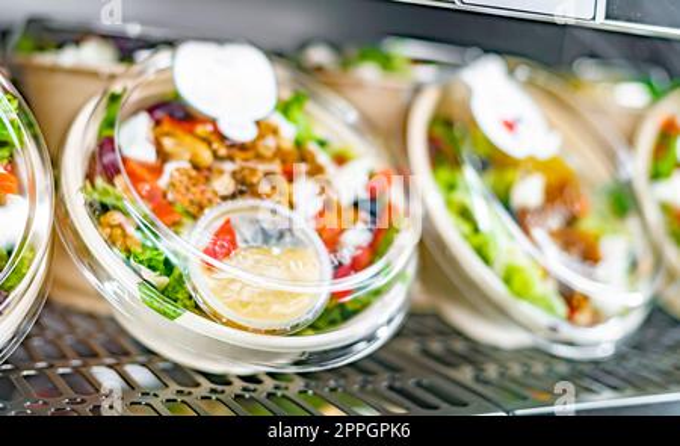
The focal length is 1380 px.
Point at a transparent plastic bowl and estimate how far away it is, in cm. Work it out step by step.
Position in the image: (191, 245)
Opposite edges: (61, 170), (393, 333)
Span in the image = sqrt((393 - 61)^2 + (333 - 170)^2) = 370 px
Physical span ≈ 15.1 cm
Distance = focal length * physical span / span in the image = 1380 * 15.1 / 370 = 56.3 cm
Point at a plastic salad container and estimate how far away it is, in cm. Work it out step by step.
Position in the image: (238, 215)
Opposite edges: (80, 112), (401, 321)
Span in the image = sqrt((401 - 80)^2 + (321 - 112)^2) = 383 px
Physical span ≈ 16.2 cm
Distance = focal length * physical span / span in the image = 1380 * 16.2 / 383 = 58.4 cm
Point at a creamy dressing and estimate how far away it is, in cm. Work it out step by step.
Position in the image: (266, 298)
Opposite edges: (210, 298), (321, 274)
Span in the image = sqrt((321 - 210)^2 + (298 - 274)^2) = 114 px
Physical span ≈ 4.6 cm
Distance = focal length * physical span / span in the image = 1380 * 4.6 / 114 = 55.7 cm
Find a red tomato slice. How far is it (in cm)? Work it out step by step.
Position in the image: (151, 189)
Opposite edges: (130, 159), (174, 224)
Span in the image = sqrt((174 - 130)^2 + (224 - 159)^2) = 78 px
Physical span ≈ 3.3 cm
Distance = focal length * physical span / span in the image = 1380 * 3.3 / 78 = 58.4 cm
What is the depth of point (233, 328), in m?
0.554
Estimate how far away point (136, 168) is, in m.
0.575
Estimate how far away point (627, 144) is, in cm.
73.6
